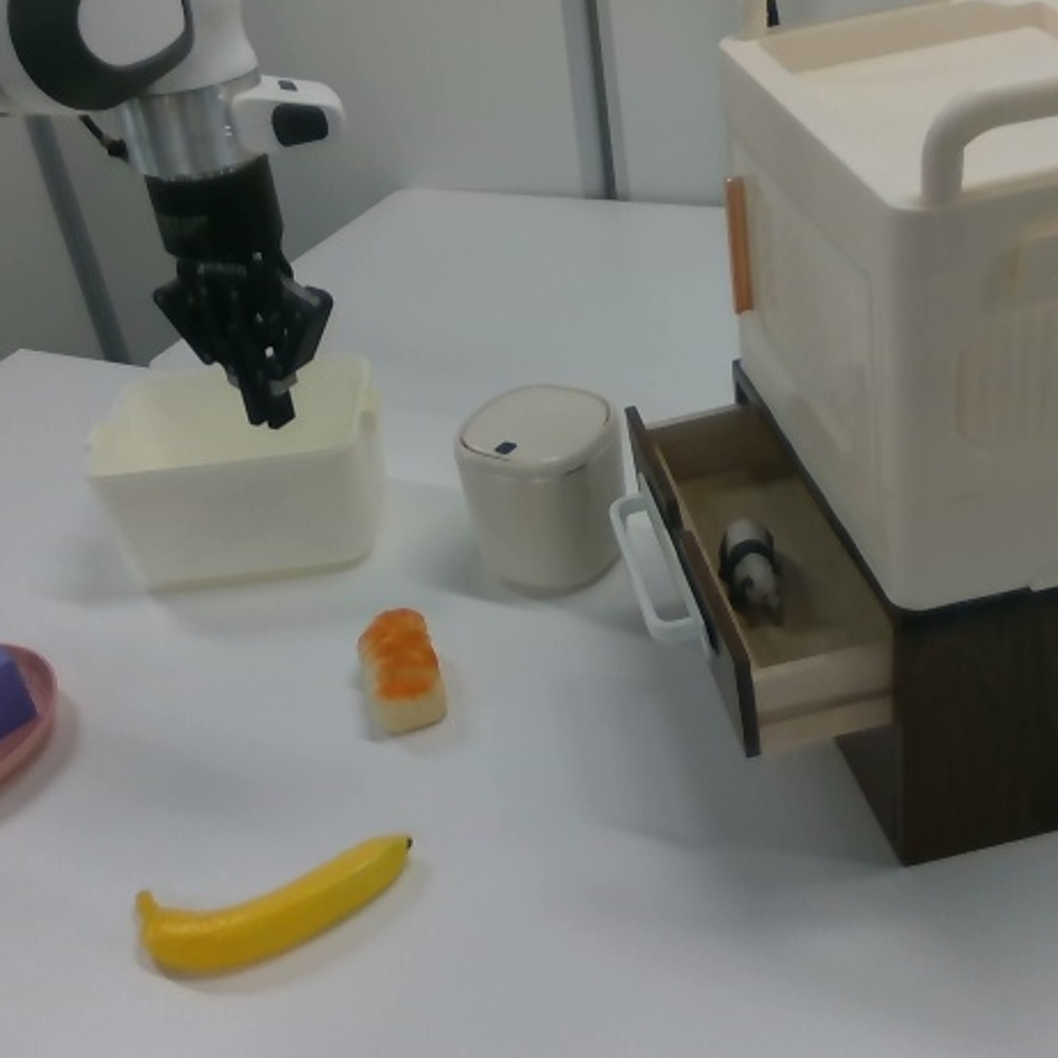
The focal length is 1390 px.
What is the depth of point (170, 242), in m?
0.847
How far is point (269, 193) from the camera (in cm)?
85.2
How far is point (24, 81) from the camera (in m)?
0.701
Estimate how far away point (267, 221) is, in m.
0.851
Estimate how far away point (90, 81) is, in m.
0.711
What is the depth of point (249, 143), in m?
0.814
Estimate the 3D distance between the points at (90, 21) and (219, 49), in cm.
10.5
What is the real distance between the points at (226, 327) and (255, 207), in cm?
9.4
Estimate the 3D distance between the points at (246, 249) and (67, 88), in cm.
16.1
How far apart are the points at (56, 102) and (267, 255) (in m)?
0.172
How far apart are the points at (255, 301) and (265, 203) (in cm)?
6.3
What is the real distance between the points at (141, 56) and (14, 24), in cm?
6.4
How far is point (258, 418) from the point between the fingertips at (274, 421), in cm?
1.1
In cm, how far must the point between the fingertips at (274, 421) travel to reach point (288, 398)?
2.8
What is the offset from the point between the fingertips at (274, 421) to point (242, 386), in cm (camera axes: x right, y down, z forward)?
-1.7, -2.2, -1.9
